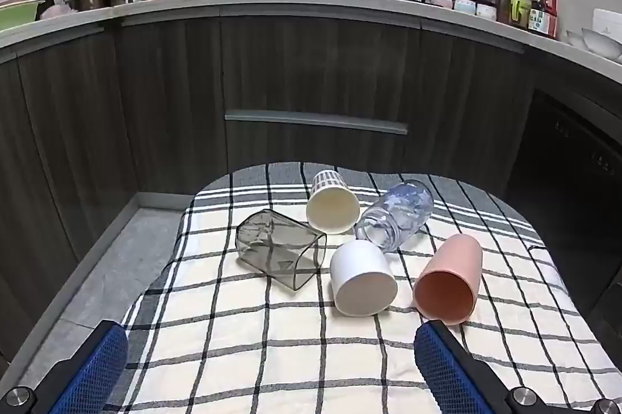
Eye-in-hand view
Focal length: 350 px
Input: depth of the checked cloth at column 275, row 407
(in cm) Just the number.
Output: 27.8
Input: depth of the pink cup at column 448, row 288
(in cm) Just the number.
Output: 36.1
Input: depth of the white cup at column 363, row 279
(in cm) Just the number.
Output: 33.4
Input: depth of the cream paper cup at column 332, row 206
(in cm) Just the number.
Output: 46.5
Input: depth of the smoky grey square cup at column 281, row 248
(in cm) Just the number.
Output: 37.7
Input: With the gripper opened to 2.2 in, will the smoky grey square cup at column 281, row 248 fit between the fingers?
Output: No
